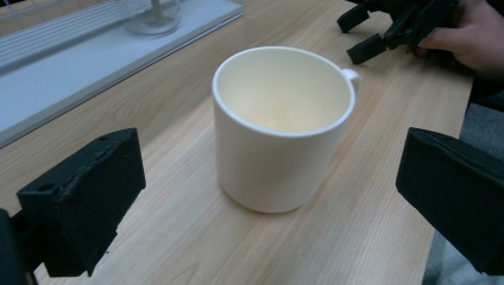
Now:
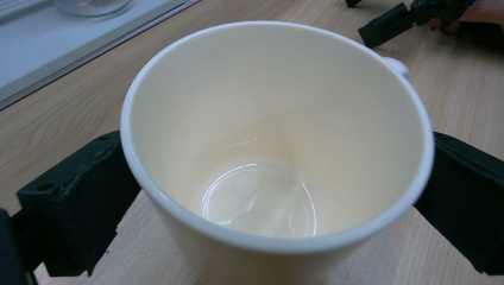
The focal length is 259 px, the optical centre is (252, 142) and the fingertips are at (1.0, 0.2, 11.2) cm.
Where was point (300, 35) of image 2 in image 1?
[297, 54]
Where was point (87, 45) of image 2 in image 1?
[146, 56]
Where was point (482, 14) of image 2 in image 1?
[436, 44]
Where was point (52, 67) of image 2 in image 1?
[121, 72]
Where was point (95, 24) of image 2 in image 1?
[153, 40]
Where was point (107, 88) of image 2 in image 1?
[163, 85]
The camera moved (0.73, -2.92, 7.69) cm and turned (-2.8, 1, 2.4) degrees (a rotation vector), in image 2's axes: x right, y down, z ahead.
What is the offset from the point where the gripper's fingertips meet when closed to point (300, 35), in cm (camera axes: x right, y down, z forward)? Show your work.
In image 1: (297, 54)
Lens distortion: small, but the shift is too small to rely on once the turn is undone
Depth: about 9.7 cm
Right of the camera = (x - centre x) * depth / focal length = (300 - 252) * 9.7 / 259 = 1.8 cm
Down from the camera = (y - centre y) * depth / focal length = (35 - 142) * 9.7 / 259 = -4.0 cm
From the fingertips = (right, down, depth) - fingertips = (1.8, -4.0, 9.7) - (1.0, 0.2, 11.2) = (0.8, -4.2, -1.5) cm
Would the fingertips close on that exact spot? no
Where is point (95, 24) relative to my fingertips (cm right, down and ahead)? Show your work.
In image 1: (153, 40)
Lens distortion: small
Without the rotation = (153, 40) rotated by (2.8, -1, -2.4) degrees = (141, 29)
Parallax in x = 141 - 95 = 46 px
Pixels from centre = 141 - 252 = -111 px
Depth = (focal length * move right - pixels from centre * move ahead) / parallax = (259 * 0.73 - (-111) * 7.69) / 46 = (189.07 - (-853.59)) / 46 = 1042.66 / 46 = 22.7 cm
Right of the camera: about -13.9 cm
Down from the camera: about -10.5 cm
From the fingertips = (right, down, depth) - fingertips = (-13.9, -10.5, 22.7) - (1.0, 0.2, 11.2) = (-14.9, -10.7, 11.5) cm
Would the fingertips close on that exact spot? no
